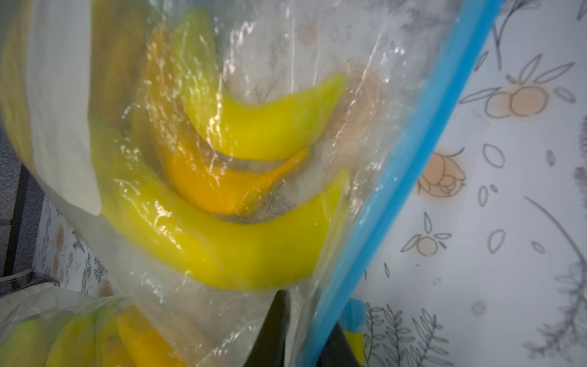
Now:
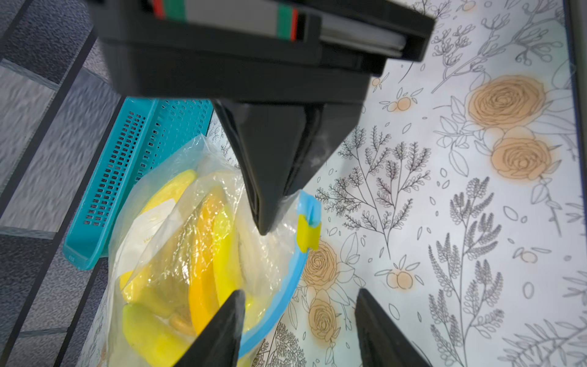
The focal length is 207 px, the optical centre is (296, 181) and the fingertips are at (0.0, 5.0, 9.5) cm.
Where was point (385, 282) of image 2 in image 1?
[481, 110]
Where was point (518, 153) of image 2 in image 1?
out of view
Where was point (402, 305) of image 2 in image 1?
[514, 146]
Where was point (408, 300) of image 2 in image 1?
[532, 134]
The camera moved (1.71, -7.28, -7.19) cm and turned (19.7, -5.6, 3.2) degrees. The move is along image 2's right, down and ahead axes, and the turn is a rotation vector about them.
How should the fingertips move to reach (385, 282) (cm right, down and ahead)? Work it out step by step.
In image 1: (481, 110)
Lens distortion: small
Corrected for the turn = (481, 110) rotated by (-19.7, 5.6, -3.2) degrees = (504, 170)
Parallax in x = 504 - 385 = 119 px
Pixels from centre = 504 - 296 = 208 px
Depth = (focal length * move right - pixels from centre * move ahead) / parallax = (207 * 1.71 - 208 * (-7.19)) / 119 = (353.97 - (-1495.52)) / 119 = 1849.49 / 119 = 15.5 cm
Right of the camera ≈ 6.7 cm
Down from the camera ≈ 7.0 cm
From the fingertips = (right, down, depth) - fingertips = (6.7, 7.0, 15.5) - (0.0, 5.0, 9.5) = (6.7, 2.0, 6.0) cm
If I closed now, would that point be between the fingertips? no
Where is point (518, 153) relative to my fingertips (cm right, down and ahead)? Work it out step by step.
In image 1: out of view, so can't triangulate
Estimated depth ≈ 13.1 cm
Right of the camera = (x - centre x) * depth / focal length = (518 - 296) * 13.1 / 207 = 14.0 cm
Down from the camera = (y - centre y) * depth / focal length = (153 - 181) * 13.1 / 207 = -1.8 cm
From the fingertips = (right, down, depth) - fingertips = (14.0, -1.8, 13.1) - (0.0, 5.0, 9.5) = (14.0, -6.8, 3.6) cm
If I closed now, would that point be between the fingertips? no
